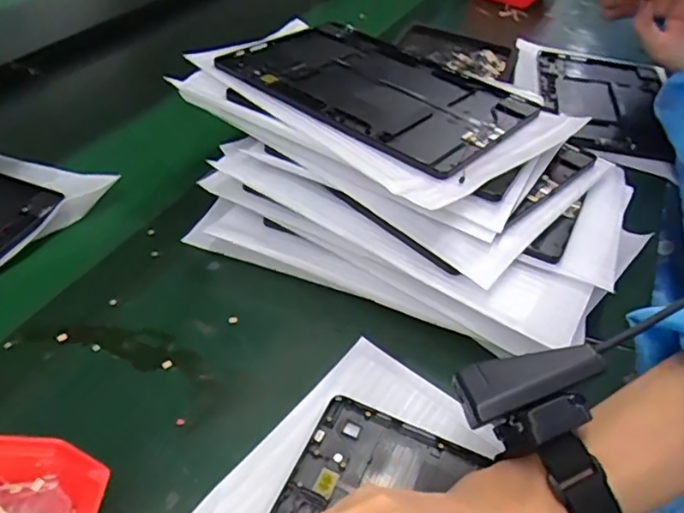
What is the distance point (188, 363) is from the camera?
14.62 inches

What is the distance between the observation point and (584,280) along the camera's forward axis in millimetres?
376

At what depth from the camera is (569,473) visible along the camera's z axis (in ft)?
0.896

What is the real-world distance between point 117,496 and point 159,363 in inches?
3.39

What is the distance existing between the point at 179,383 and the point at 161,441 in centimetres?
3.9

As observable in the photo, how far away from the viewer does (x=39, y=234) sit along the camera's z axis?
1.483 feet

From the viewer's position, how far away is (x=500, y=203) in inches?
15.33

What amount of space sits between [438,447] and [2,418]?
25.8 centimetres

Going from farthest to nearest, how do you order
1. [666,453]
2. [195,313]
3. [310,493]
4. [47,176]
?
[47,176]
[195,313]
[310,493]
[666,453]

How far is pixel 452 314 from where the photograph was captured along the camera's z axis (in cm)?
38.8

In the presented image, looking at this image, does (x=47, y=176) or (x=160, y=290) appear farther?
(x=47, y=176)

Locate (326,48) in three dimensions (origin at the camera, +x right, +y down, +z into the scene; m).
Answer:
(-0.015, -0.192, 0.529)

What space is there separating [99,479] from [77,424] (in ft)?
0.265

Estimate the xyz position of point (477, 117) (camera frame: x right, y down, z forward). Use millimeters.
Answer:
(108, -110, 455)

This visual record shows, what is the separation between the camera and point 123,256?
0.443 m

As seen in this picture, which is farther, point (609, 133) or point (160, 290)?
point (609, 133)

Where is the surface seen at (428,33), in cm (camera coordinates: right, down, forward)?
(11.3, -29.1, 74.9)

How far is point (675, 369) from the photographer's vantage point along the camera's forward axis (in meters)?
0.296

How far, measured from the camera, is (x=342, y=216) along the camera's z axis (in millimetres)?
412

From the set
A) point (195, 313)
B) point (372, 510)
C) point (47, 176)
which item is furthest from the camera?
point (47, 176)

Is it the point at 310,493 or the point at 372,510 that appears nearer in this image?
the point at 372,510

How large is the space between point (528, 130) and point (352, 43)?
189 millimetres

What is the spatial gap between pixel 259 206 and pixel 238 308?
8.2 cm
